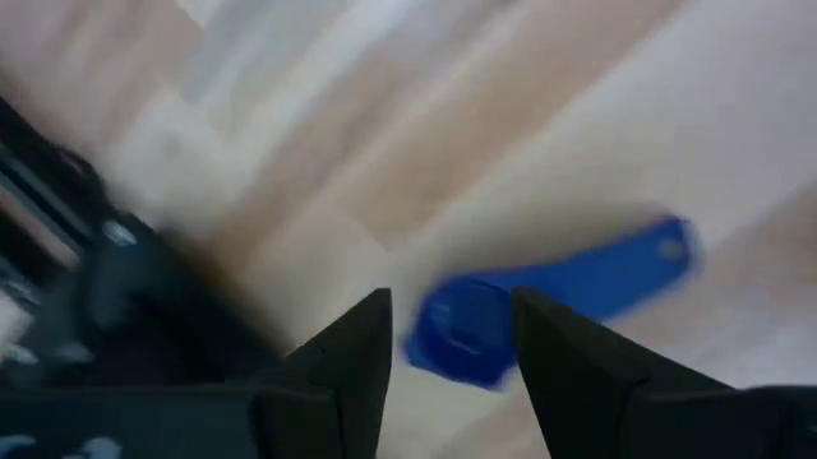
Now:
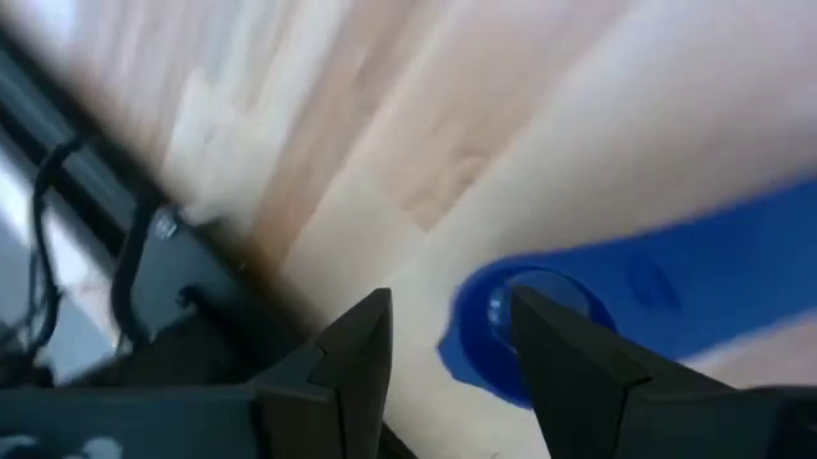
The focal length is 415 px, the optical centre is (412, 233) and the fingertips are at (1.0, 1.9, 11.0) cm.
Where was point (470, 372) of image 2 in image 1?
[424, 361]
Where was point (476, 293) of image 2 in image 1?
[430, 300]
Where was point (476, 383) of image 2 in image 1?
[429, 368]
